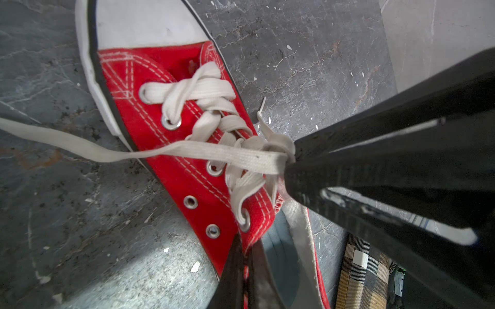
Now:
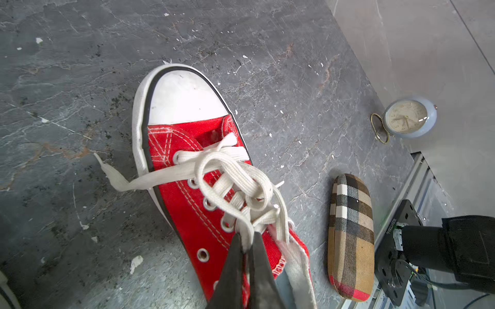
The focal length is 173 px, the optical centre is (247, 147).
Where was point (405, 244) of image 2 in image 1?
[406, 291]
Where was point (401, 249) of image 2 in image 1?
[400, 294]
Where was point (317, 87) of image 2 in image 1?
[354, 102]
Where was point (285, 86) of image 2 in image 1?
[325, 95]
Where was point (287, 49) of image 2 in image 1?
[334, 47]
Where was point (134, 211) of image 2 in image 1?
[123, 253]
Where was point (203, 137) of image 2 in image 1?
moved
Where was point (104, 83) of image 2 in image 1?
hidden
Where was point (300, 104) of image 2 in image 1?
[336, 121]
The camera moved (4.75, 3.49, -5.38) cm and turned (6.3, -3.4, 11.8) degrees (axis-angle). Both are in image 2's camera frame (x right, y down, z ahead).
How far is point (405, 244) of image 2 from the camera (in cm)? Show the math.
In image 1: (406, 291)
Lens distortion: small, but non-square pixels can throw off triangulation
Estimated depth ~ 29.7 cm
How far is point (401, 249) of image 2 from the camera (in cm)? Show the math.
In image 1: (400, 294)
Lens distortion: small, but non-square pixels can throw off triangulation
Estimated depth ~ 30.1 cm
